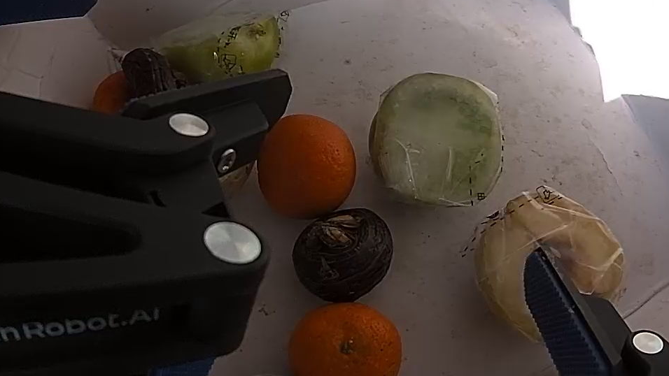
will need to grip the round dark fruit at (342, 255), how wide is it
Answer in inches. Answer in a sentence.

The real width of the round dark fruit at (342, 255) is roughly 1.6 inches.

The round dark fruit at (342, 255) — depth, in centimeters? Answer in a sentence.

The camera sees the round dark fruit at (342, 255) at a depth of 15.8 centimeters.

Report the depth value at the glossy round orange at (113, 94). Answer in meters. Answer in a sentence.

The depth of the glossy round orange at (113, 94) is 0.174 meters.

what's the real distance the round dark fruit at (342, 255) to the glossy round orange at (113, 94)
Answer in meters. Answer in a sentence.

The segment joining the round dark fruit at (342, 255) and the glossy round orange at (113, 94) has a length of 0.132 meters.

